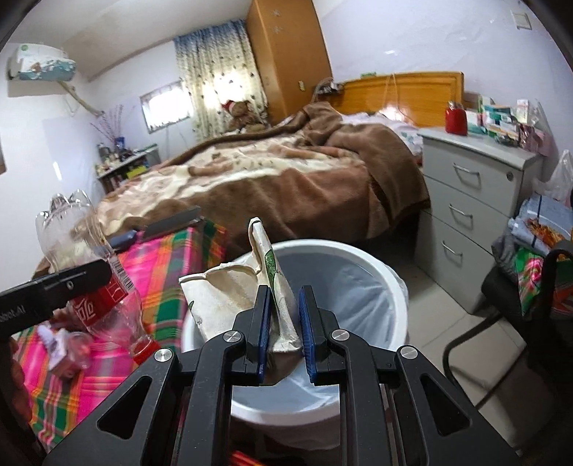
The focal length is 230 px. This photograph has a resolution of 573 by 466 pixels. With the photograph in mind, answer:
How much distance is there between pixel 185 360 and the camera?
65mm

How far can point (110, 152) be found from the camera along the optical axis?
2035mm

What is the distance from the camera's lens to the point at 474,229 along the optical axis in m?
0.51

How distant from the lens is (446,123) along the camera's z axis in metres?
0.51

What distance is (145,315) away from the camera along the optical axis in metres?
0.25

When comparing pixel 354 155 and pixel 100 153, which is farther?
pixel 100 153

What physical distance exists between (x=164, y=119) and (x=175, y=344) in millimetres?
2854

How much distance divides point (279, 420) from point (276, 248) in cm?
22.4

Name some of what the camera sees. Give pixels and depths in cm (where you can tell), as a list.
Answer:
- crumpled white paper cup [235, 288]: 13.3 cm
- bed [287, 169]: 72.0 cm
- black chair [501, 290]
- white trash bin [378, 272]: 23.6 cm

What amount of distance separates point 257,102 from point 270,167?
2.02 metres

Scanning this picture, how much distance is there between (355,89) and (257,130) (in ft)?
4.19

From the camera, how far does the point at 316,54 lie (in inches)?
63.34

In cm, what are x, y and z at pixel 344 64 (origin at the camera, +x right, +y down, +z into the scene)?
(49.6, -143.1, 147.3)

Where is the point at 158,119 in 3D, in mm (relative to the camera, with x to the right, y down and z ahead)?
(-1556, -1396, 2182)

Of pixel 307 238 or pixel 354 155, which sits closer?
pixel 307 238

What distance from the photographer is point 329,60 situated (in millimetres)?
1648

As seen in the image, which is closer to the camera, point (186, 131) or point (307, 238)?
point (307, 238)

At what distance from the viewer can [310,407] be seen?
0.23 meters
